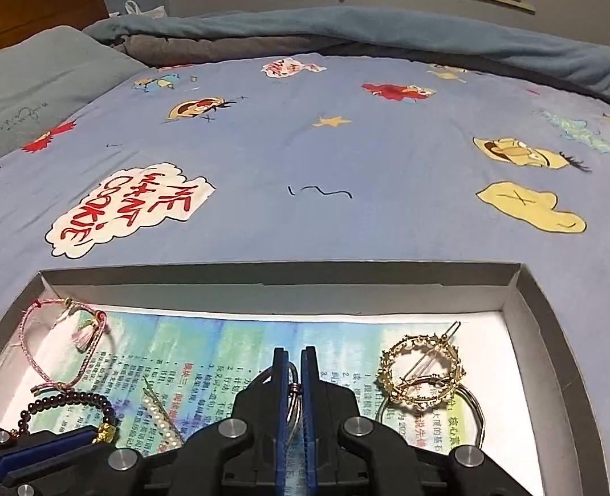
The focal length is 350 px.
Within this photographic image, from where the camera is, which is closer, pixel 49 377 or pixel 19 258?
pixel 49 377

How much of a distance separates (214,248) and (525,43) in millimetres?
1026

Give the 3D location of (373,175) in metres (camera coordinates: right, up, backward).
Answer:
(0.061, 0.065, -0.306)

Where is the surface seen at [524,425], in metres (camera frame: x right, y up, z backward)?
(0.097, -0.074, -0.116)

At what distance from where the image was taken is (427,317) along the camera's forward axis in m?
0.169

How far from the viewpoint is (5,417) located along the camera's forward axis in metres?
0.130

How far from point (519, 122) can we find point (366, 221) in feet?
1.268

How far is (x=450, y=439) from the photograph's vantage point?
11.9 centimetres

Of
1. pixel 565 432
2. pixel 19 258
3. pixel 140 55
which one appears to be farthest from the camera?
pixel 140 55

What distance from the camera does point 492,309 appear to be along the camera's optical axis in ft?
0.538

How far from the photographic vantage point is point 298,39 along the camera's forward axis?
0.870m

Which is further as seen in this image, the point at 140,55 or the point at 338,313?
the point at 140,55

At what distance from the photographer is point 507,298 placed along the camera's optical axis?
15.9 cm

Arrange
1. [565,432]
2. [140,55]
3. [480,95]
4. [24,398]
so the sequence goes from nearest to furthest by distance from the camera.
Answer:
[565,432]
[24,398]
[480,95]
[140,55]

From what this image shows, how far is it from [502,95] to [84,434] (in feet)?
2.571

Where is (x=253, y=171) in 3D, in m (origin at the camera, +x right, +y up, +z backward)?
(-0.048, 0.073, -0.329)

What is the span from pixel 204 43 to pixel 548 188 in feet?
3.275

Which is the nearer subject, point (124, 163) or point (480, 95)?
point (124, 163)

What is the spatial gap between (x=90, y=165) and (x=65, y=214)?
13.0 centimetres

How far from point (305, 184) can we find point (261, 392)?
8.86 inches

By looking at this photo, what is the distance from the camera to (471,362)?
146 millimetres

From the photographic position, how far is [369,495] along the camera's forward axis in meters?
0.062

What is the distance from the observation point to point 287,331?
173 millimetres
